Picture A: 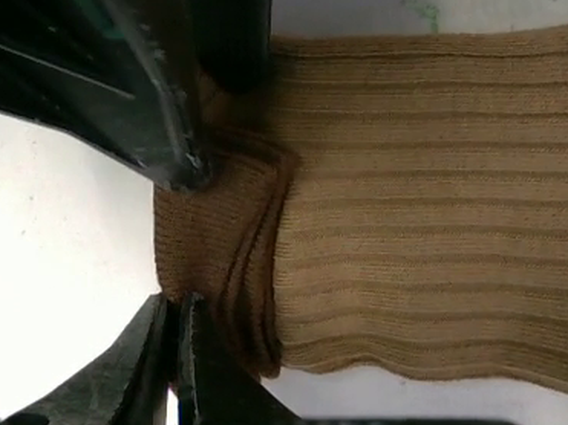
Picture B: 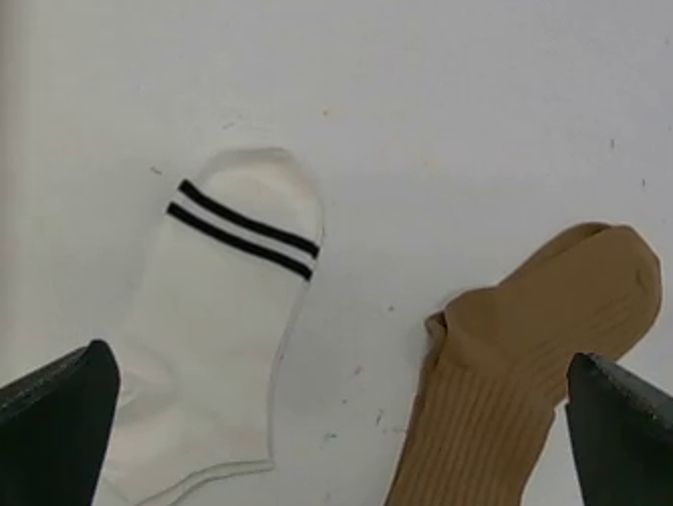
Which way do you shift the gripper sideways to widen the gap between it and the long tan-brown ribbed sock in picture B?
left
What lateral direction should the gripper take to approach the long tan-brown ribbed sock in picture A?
right
